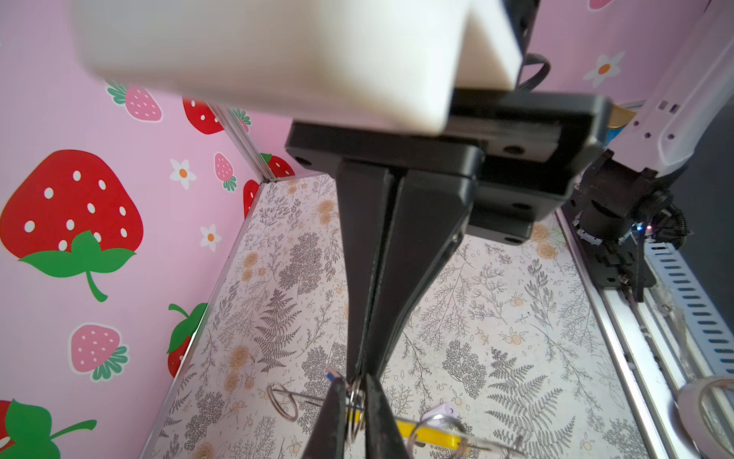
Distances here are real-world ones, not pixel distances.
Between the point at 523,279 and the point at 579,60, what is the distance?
44.3 centimetres

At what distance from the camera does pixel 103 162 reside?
43.1 centimetres

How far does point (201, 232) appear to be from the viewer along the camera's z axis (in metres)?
0.601

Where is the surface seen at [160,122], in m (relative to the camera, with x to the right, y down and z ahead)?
(-0.435, -0.209, 0.535)

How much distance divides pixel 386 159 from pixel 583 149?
2.12 inches

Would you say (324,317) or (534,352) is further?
(324,317)

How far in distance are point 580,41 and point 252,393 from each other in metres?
0.865

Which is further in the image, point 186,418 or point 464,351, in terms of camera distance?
point 186,418

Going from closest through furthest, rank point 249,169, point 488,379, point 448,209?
1. point 448,209
2. point 488,379
3. point 249,169

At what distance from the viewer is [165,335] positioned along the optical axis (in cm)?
49.5

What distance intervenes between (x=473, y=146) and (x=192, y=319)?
0.672 meters

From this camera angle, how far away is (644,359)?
34.4cm

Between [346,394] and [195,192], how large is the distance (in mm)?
660

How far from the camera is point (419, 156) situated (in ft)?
0.269

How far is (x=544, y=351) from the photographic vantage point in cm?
37.3

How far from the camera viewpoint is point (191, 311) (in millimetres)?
554

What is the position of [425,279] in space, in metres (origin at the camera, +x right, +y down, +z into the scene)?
(0.020, 0.016, 0.088)

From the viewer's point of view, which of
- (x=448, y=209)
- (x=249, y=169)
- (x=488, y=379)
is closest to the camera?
(x=448, y=209)

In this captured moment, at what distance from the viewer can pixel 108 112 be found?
0.445 metres

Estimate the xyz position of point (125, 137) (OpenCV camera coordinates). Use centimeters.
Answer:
(-44.9, -15.9, 46.8)

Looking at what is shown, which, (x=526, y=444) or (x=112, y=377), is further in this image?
(x=112, y=377)

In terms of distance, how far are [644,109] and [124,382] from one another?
0.840m

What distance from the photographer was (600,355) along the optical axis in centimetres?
35.6
